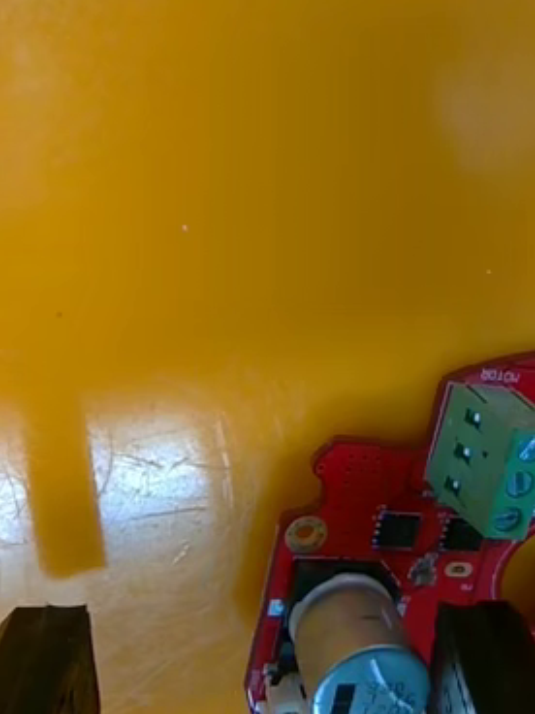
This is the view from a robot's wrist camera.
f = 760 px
What depth would a depth sensor at the camera report for the round red circuit board located at (501, 579), in inches?

4.9 inches, roughly.

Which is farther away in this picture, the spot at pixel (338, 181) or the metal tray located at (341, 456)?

I can't see the metal tray here.

